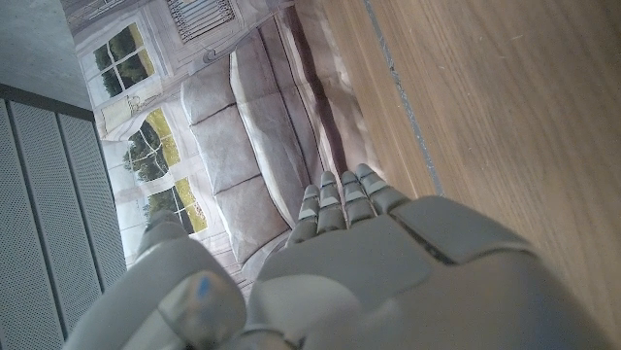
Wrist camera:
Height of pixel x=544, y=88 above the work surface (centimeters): 0.0
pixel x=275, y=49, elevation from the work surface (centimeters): 16.7
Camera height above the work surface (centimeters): 14.9
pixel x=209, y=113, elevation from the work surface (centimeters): 38.5
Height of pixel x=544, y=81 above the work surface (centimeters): 0.0
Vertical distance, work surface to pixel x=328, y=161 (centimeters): 12.9
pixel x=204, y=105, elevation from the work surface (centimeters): 39.1
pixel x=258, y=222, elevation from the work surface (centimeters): 35.6
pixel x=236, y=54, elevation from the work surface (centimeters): 27.1
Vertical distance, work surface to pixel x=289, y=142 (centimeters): 21.0
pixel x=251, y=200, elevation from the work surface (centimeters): 35.4
